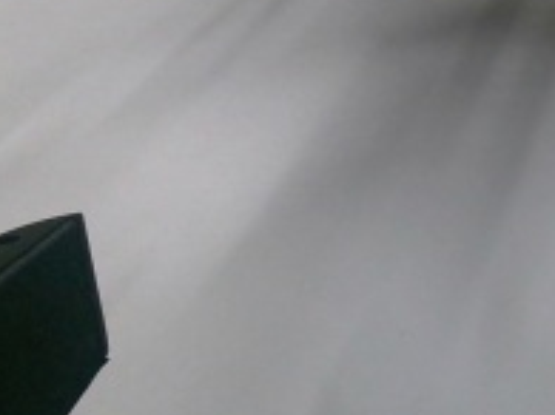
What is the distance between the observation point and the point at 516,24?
9.78 inches

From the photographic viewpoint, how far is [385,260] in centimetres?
17.7

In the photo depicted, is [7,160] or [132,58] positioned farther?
[132,58]

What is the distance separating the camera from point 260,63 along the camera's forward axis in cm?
25.3

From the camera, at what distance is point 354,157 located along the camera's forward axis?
8.24 inches

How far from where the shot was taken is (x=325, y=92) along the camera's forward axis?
9.26 inches

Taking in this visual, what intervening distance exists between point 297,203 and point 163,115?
0.070m

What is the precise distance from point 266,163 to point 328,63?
0.059 meters

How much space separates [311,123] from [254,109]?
23mm

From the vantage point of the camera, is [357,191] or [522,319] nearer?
[522,319]

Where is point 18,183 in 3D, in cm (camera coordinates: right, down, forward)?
(-8.7, -0.8, 22.4)

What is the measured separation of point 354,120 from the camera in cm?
22.2

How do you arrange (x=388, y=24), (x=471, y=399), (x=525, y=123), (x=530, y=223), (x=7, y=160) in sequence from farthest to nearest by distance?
(x=388, y=24) → (x=7, y=160) → (x=525, y=123) → (x=530, y=223) → (x=471, y=399)

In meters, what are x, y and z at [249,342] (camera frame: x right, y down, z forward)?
(-0.007, 0.036, 0.166)

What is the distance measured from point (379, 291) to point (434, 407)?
38 mm

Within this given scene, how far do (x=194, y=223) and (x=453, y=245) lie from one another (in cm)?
8.1

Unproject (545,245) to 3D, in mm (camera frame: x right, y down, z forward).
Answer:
(78, 11, 172)

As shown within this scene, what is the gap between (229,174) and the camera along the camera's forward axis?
0.697ft

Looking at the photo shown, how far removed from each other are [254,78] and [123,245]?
89 millimetres

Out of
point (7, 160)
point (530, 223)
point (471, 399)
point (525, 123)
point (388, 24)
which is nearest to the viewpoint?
point (471, 399)

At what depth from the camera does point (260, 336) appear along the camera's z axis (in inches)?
6.56

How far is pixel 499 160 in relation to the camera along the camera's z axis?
198 millimetres

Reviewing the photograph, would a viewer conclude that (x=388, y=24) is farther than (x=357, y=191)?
Yes
